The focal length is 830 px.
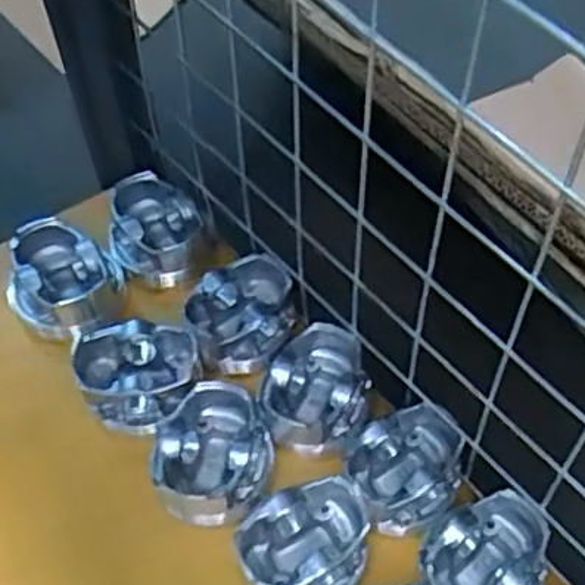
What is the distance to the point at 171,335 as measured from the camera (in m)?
0.598

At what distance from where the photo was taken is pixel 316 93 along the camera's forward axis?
1.441 feet

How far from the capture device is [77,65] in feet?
2.072

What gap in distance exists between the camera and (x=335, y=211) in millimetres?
493

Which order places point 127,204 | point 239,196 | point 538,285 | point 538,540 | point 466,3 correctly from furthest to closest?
point 127,204
point 239,196
point 538,540
point 538,285
point 466,3

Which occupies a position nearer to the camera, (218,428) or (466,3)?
(466,3)

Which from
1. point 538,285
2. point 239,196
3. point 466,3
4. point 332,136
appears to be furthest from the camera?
point 239,196

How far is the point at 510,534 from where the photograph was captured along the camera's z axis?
0.513 metres

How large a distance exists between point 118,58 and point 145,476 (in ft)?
0.998

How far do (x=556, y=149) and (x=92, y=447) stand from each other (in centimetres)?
41.5

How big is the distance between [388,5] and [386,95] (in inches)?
1.77

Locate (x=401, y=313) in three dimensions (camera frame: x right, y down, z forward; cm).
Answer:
(6.6, 1.3, 49.6)

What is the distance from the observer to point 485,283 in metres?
0.401

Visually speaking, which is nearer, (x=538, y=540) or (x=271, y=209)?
(x=538, y=540)

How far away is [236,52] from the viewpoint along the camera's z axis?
49.3cm

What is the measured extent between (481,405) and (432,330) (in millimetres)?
54

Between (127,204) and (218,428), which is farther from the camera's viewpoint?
(127,204)

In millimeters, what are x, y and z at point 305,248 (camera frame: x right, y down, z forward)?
(10, -29, 558)

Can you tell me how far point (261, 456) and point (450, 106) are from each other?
28.5 cm

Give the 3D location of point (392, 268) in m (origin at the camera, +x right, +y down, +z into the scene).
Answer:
(0.058, -0.014, 0.473)

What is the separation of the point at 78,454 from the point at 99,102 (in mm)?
269

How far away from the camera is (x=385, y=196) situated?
1.429 ft

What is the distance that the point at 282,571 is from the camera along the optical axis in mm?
516
